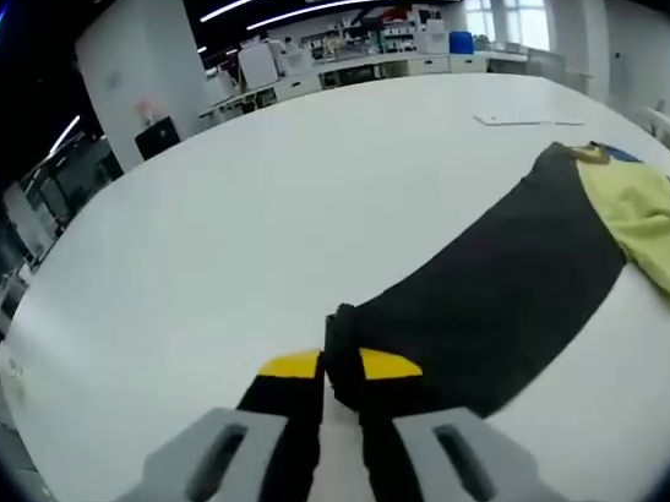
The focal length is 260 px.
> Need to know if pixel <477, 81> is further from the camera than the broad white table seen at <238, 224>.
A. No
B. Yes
B
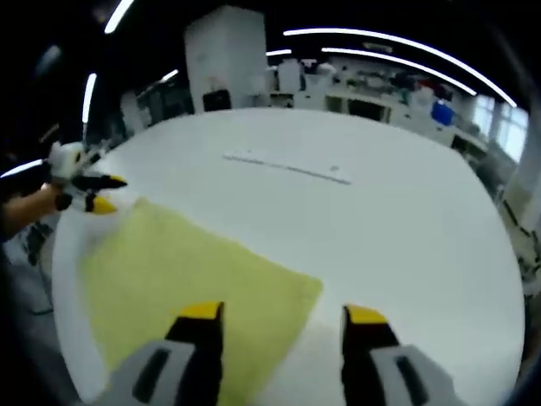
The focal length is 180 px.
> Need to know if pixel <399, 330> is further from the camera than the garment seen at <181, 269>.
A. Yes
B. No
B
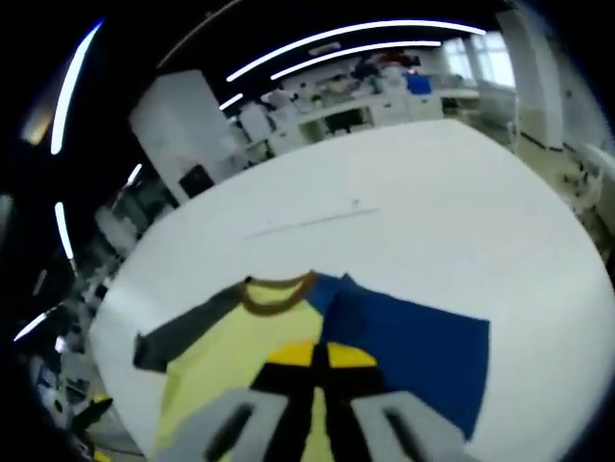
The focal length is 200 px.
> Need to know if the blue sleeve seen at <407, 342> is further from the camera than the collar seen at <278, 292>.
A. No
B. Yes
A
